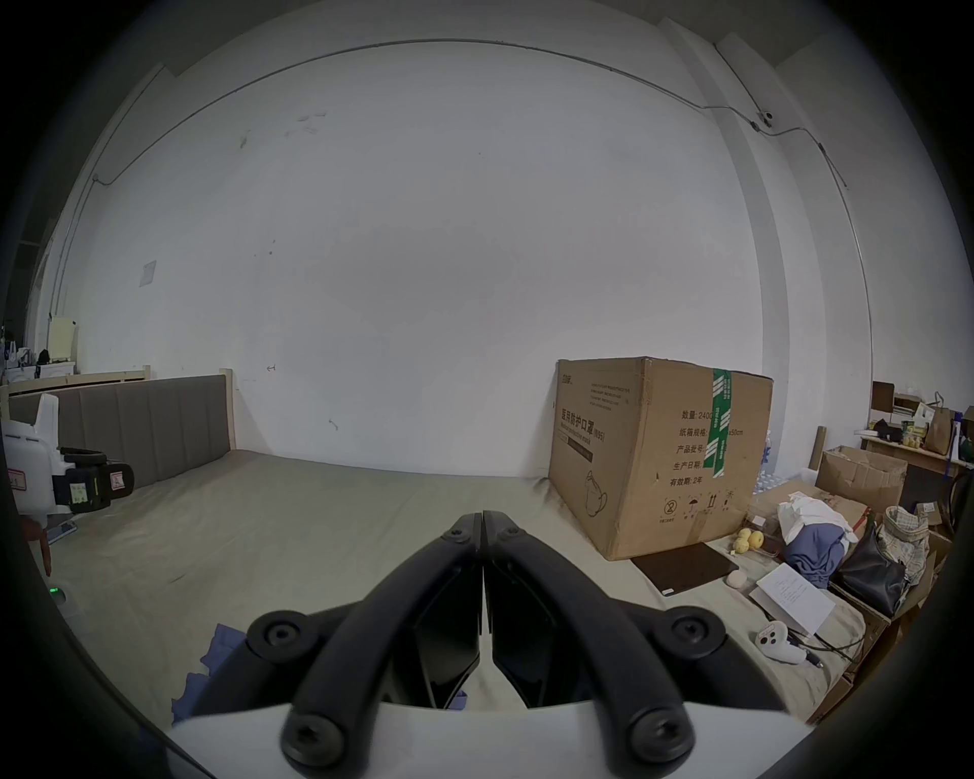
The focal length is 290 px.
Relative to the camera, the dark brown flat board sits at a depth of 50.7 centimeters.
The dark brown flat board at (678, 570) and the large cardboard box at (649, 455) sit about 31.4 centimeters from each other.
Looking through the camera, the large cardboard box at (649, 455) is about 56.8 centimeters away.
